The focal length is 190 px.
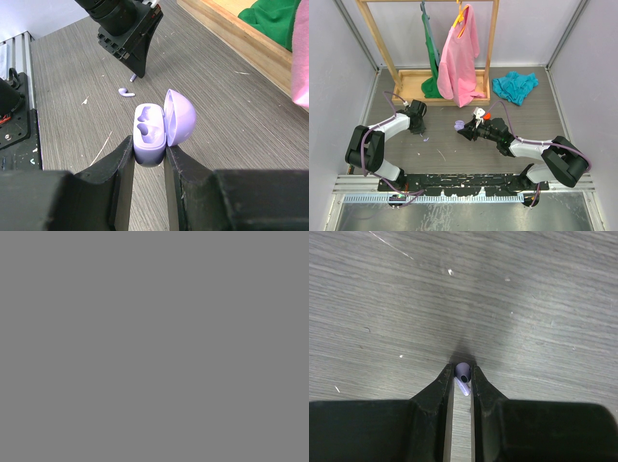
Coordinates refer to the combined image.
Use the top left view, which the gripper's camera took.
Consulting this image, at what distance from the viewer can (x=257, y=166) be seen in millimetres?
242

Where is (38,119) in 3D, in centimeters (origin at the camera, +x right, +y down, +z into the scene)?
(-22.3, 0.4, 36.8)

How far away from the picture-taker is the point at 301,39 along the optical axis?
16.4 centimetres

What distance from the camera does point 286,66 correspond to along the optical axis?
26.4 centimetres

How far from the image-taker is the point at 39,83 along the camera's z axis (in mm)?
429

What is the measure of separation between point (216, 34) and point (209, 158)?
0.265 m

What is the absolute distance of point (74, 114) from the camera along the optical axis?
0.355 meters

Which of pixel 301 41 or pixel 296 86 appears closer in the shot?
pixel 301 41

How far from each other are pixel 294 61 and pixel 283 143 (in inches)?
4.62

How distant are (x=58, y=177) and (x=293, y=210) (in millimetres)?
41

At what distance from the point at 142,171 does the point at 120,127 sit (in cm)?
8.7

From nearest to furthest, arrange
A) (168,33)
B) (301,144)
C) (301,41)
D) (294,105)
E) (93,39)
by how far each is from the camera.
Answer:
1. (301,41)
2. (301,144)
3. (294,105)
4. (168,33)
5. (93,39)

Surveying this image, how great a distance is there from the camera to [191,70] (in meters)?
0.354

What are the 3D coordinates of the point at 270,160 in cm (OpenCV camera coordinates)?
(15.4, 5.6, 24.3)

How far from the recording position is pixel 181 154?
104mm

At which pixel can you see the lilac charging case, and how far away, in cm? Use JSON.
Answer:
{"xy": [149, 132], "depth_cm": 12.3}

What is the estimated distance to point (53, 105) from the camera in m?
0.381

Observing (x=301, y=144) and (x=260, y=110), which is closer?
(x=301, y=144)
